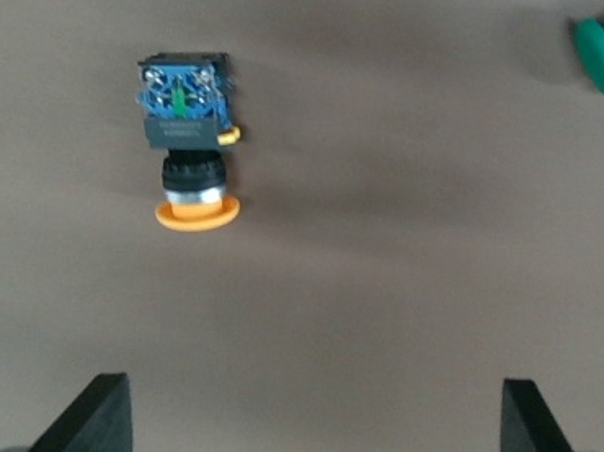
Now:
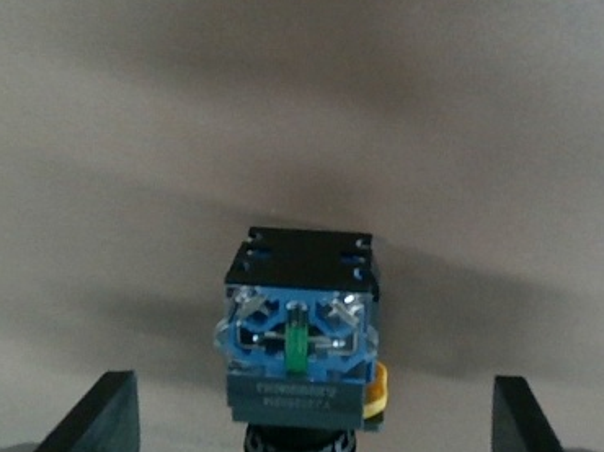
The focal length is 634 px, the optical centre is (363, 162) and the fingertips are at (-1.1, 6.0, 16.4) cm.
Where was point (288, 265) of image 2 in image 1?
[174, 58]
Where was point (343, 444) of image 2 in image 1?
[214, 165]
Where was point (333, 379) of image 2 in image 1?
[200, 118]
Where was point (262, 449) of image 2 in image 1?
[169, 168]
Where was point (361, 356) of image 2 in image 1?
[213, 104]
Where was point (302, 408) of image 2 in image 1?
[185, 137]
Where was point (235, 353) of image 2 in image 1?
[147, 106]
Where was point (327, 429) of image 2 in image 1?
[201, 150]
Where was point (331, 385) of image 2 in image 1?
[198, 121]
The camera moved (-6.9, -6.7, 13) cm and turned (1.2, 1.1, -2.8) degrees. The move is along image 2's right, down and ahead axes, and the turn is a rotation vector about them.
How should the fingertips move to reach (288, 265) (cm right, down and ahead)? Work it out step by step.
Match in image 1: (174, 58)
Lens distortion: small
Corrected for the turn = (174, 58) rotated by (-1.2, -1.1, 2.8) degrees = (166, 62)
Shift in y = 62 - 265 = -203 px
Pixels from centre = 62 - 162 = -100 px
Depth = (focal length × move down - pixels from centre × move ahead) / shift = (634 × (-6.7) - (-100) × 13) / (-203) = (-4247.8 - (-1300)) / (-203) = -2947.8 / (-203) = 14.5 cm
Right of the camera = (x - centre x) × depth / focal length = (288 - 363) × 14.5 / 634 = -1.7 cm
Down from the camera = (y - centre y) × depth / focal length = (265 - 162) × 14.5 / 634 = 2.4 cm
From the fingertips = (right, down, depth) - fingertips = (-1.7, 2.4, 14.5) - (-1.1, 6.0, 16.4) = (-0.6, -3.6, -1.9) cm
Between the fingers? no
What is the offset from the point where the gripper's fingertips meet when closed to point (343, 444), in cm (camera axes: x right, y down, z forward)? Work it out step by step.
Match in image 1: (214, 165)
Lens distortion: small
Corrected for the turn = (214, 165) rotated by (-1.2, -1.1, 2.8) degrees = (201, 171)
Shift in y = 171 - 444 = -273 px
Pixels from centre = 171 - 162 = 9 px
Depth = (focal length × move down - pixels from centre × move ahead) / shift = (634 × (-6.7) - 9 × 13) / (-273) = (-4247.8 - 117) / (-273) = -4364.8 / (-273) = 16.0 cm
Right of the camera = (x - centre x) × depth / focal length = (343 - 363) × 16.0 / 634 = -0.5 cm
Down from the camera = (y - centre y) × depth / focal length = (444 - 162) × 16.0 / 634 = 7.1 cm
From the fingertips = (right, down, depth) - fingertips = (-0.5, 7.1, 16.0) - (-1.1, 6.0, 16.4) = (0.6, 1.1, -0.4) cm
Between the fingers? maybe
